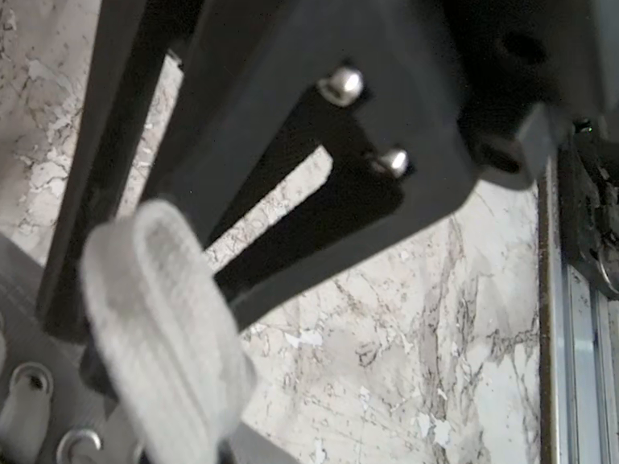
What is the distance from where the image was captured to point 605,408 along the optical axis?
0.374 meters

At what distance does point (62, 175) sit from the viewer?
0.562ft

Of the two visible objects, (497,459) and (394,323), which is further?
(497,459)

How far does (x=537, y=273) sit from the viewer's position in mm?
370

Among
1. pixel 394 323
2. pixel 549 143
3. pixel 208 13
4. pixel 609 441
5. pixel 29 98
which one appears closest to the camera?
pixel 208 13

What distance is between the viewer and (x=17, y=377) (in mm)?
104

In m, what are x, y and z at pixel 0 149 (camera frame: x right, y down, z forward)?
(-0.100, -0.024, 0.158)

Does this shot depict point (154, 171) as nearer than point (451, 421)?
Yes

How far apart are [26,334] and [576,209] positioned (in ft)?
1.179

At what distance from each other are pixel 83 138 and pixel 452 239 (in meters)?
0.259

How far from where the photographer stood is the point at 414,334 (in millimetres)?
278

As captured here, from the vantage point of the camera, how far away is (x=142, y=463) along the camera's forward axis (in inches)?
3.33

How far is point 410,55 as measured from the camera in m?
0.082

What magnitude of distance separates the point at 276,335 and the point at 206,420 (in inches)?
5.75

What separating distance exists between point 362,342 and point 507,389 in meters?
0.102

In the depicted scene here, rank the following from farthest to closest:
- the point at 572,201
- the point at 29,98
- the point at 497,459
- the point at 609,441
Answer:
1. the point at 572,201
2. the point at 609,441
3. the point at 497,459
4. the point at 29,98

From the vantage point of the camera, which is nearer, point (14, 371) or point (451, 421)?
point (14, 371)

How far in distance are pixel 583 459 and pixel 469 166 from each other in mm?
291

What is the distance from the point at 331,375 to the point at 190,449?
6.55 inches

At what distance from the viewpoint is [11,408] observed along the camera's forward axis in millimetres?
102

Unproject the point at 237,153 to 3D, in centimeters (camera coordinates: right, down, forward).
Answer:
(-1.0, -1.0, 7.5)

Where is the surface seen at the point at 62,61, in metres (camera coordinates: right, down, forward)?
(-0.090, -0.058, 0.180)

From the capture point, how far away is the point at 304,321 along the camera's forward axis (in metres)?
0.232
